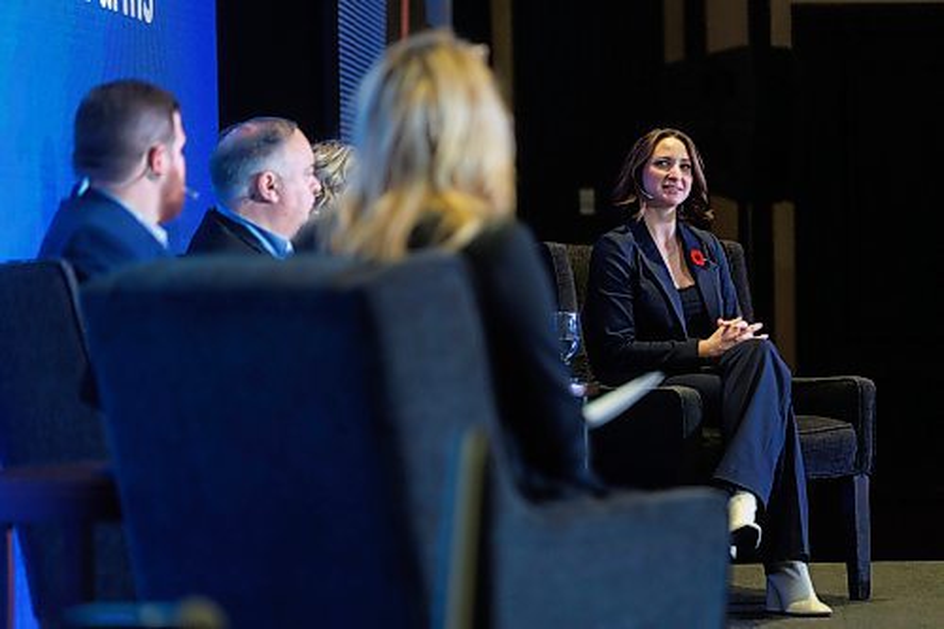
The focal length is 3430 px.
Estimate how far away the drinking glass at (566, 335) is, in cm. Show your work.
Edges: (562, 311), (569, 365)
Real size ≈ 13.9 cm
Size in pixels = √((569 - 562)² + (365 - 311)²) = 54 px
Depth = focal length × real size / size in pixels = 3430 × 13.9 / 54 = 882.9 cm
